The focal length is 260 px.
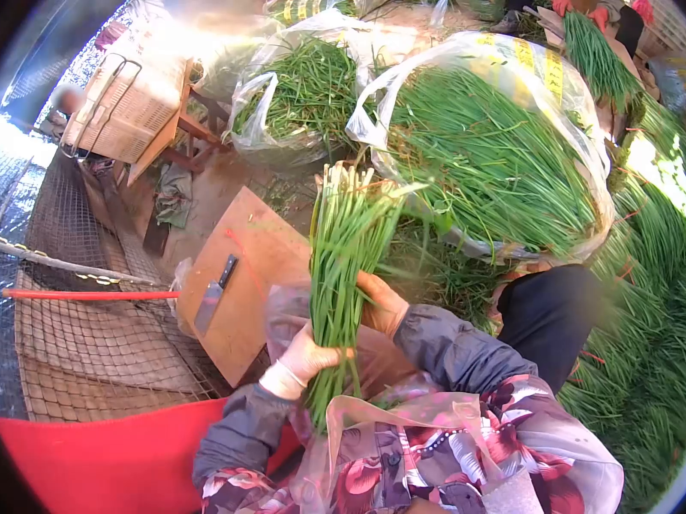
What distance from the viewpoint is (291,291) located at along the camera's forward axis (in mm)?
476

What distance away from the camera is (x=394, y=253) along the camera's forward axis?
744 millimetres

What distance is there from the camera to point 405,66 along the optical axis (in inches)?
18.78

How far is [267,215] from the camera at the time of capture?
0.665m

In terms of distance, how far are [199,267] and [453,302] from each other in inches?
29.50

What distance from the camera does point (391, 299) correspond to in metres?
0.360

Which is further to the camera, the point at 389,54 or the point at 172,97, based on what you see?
the point at 389,54

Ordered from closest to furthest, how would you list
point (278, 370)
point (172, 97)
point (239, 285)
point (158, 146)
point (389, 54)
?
point (278, 370), point (239, 285), point (172, 97), point (158, 146), point (389, 54)

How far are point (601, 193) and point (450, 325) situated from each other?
1.488ft

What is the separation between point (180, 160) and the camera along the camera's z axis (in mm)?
1122

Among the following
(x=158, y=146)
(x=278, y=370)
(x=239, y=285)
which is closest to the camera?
(x=278, y=370)

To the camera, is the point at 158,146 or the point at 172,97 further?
the point at 158,146

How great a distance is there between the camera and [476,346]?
0.986 ft

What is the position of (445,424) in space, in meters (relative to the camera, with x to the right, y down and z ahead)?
(0.092, 0.154, 0.192)

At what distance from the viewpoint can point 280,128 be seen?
63.8cm

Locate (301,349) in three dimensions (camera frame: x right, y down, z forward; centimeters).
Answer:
(-5.5, 12.2, 33.0)

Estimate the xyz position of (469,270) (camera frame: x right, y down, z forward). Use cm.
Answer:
(33.8, 3.8, 65.0)

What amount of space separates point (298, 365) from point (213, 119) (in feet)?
4.157

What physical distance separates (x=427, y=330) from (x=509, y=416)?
0.155m

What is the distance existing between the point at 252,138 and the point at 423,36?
1.071m

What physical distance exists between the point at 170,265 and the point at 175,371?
0.724m

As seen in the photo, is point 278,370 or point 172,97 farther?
point 172,97

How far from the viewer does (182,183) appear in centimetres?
116.7
